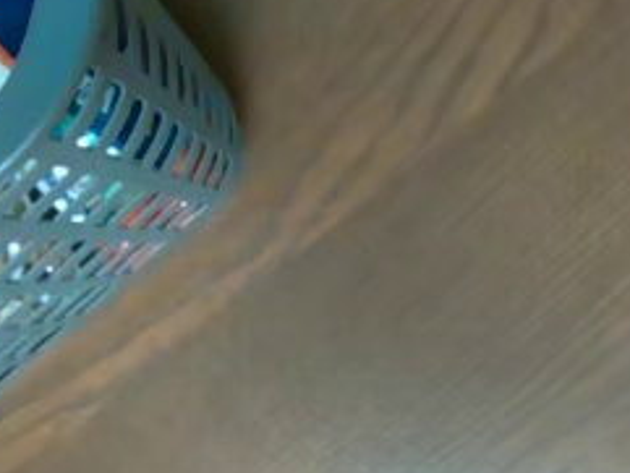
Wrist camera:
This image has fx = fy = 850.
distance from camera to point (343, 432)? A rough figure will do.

About 19 in.

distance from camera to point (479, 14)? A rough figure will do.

About 19 in.

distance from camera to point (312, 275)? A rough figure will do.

About 19 in.

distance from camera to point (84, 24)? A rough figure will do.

About 9 in.

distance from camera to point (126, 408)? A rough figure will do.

About 20 in.

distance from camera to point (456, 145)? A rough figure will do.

About 19 in.

